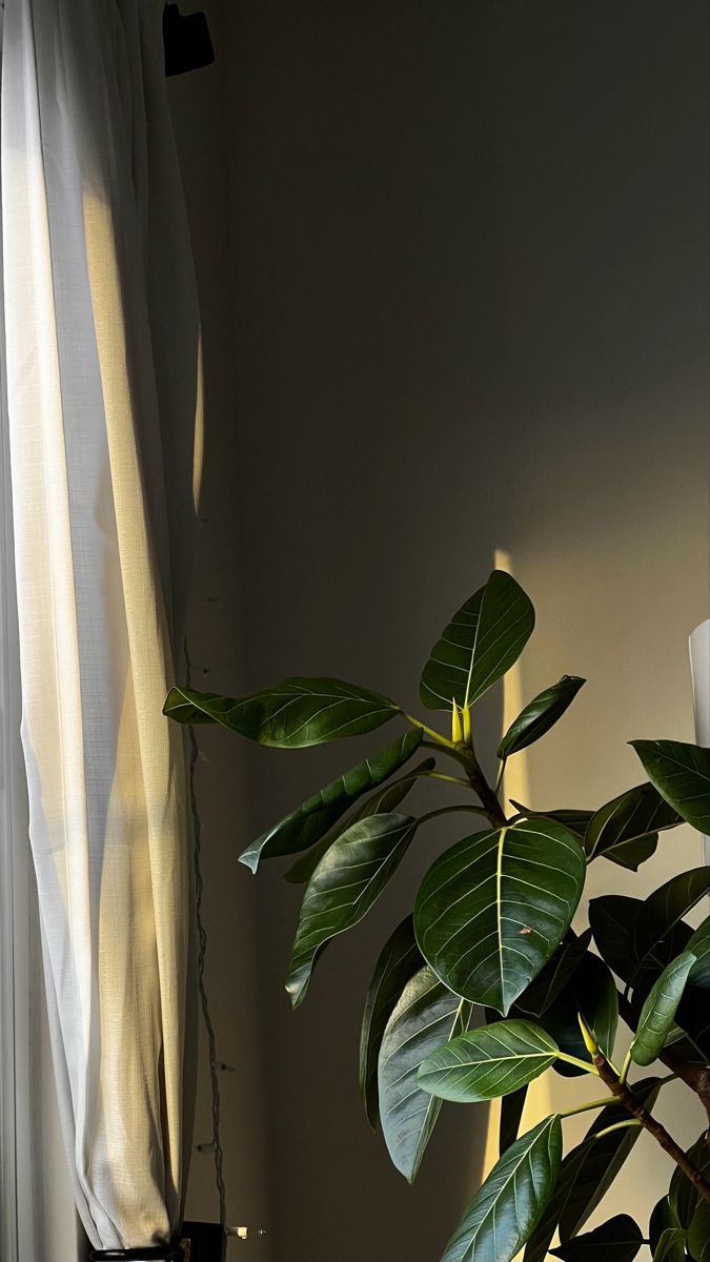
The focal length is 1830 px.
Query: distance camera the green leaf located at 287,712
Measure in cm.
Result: 142.0 cm
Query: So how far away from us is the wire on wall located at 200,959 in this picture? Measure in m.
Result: 1.731 m
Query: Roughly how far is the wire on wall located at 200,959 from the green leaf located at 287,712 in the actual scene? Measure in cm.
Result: 40.8 cm
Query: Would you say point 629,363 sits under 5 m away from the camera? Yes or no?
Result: Yes
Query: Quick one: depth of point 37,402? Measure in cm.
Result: 144.9 cm
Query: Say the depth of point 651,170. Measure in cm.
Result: 223.2 cm
